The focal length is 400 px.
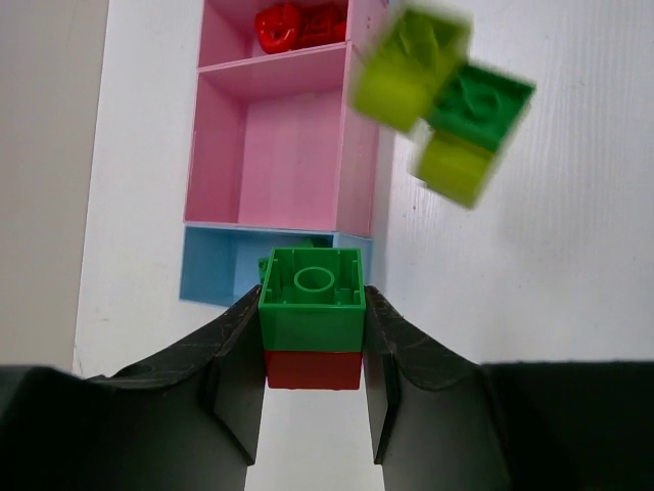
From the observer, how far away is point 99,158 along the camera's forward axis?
0.562 metres

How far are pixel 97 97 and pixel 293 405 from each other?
508 mm

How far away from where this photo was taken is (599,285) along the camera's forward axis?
0.950ft

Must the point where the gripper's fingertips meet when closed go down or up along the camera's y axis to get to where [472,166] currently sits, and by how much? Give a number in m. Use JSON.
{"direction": "up", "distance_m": 0.051}

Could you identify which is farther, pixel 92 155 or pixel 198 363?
pixel 92 155

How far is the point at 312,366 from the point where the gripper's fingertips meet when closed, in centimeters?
2.8

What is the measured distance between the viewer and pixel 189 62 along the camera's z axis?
491 mm

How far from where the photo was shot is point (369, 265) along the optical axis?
1.210ft

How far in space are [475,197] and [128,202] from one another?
0.490 m

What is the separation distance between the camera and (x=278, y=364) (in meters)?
0.131

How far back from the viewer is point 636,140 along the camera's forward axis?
284 millimetres

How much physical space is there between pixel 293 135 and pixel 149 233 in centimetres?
23.6

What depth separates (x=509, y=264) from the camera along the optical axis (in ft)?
1.040

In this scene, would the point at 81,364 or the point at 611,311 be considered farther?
the point at 81,364

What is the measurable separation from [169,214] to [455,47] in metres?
0.418

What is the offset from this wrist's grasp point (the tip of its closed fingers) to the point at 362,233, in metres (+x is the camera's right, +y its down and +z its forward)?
(0.035, -0.032, 0.207)

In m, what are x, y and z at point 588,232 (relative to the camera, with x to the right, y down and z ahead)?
(0.192, -0.014, 0.294)

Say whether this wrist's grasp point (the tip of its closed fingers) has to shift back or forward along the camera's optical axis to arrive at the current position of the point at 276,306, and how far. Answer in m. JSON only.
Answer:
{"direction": "back", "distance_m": 0.031}

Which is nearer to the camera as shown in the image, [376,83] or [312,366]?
[312,366]

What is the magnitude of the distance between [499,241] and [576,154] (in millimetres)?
85

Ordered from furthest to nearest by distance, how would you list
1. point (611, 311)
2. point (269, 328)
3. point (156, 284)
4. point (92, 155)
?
point (92, 155)
point (156, 284)
point (611, 311)
point (269, 328)

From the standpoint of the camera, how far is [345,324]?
0.121 metres

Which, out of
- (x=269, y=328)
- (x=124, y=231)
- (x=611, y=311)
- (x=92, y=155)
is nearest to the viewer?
(x=269, y=328)

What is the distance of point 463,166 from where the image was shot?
0.537 ft

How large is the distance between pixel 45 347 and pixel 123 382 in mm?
596

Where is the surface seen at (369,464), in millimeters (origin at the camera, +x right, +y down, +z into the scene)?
(36, 194, 360)

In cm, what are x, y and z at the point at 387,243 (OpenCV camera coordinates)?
(5.3, -0.7, 36.4)
